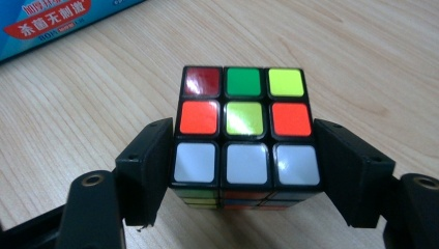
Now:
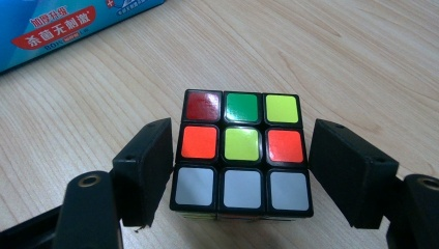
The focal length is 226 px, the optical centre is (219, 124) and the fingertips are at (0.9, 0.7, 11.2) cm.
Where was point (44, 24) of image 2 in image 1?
[37, 12]
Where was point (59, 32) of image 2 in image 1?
[53, 21]
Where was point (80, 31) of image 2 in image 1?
[75, 21]
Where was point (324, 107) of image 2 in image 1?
[328, 91]
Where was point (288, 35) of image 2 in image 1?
[288, 22]
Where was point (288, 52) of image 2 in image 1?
[289, 38]
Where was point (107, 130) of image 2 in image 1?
[103, 119]
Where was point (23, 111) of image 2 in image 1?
[16, 102]
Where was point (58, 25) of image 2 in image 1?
[52, 13]
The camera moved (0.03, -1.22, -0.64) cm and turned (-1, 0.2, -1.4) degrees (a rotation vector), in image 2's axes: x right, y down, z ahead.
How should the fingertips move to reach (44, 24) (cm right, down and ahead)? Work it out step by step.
Match in image 1: (37, 12)
Lens distortion: small
Without the rotation = (37, 12) rotated by (1, -0.2, 1.4) degrees = (37, 2)
Parallax in y = 2 − 24 = -22 px
Pixels from centre = 2 − 124 = -122 px
Depth = (focal length × move down − pixels from centre × move ahead) / parallax = (226 × (-1.22) − (-122) × (-0.64)) / (-22) = (-275.72 − 78.08) / (-22) = -353.8 / (-22) = 16.1 cm
Right of the camera ≈ -12.6 cm
Down from the camera ≈ -7.2 cm
From the fingertips = (right, down, depth) − fingertips = (-12.6, -7.2, 16.1) − (0.9, 0.7, 11.2) = (-13.5, -7.9, 4.9) cm
Between the fingers? no
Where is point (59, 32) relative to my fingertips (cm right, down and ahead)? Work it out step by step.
Match in image 1: (53, 21)
Lens distortion: small
Without the rotation = (53, 21) rotated by (1, -0.2, 1.4) degrees = (53, 12)
Parallax in y = 12 − 32 = -20 px
Pixels from centre = 12 − 124 = -112 px
Depth = (focal length × move down − pixels from centre × move ahead) / parallax = (226 × (-1.22) − (-112) × (-0.64)) / (-20) = (-275.72 − 71.68) / (-20) = -347.4 / (-20) = 17.4 cm
Right of the camera = (x − centre x) × depth / focal length = (59 − 219) × 17.4 / 226 = -12.3 cm
Down from the camera = (y − centre y) × depth / focal length = (32 − 124) × 17.4 / 226 = -7.1 cm
From the fingertips = (right, down, depth) − fingertips = (-12.3, -7.1, 17.4) − (0.9, 0.7, 11.2) = (-13.2, -7.8, 6.2) cm
Between the fingers? no
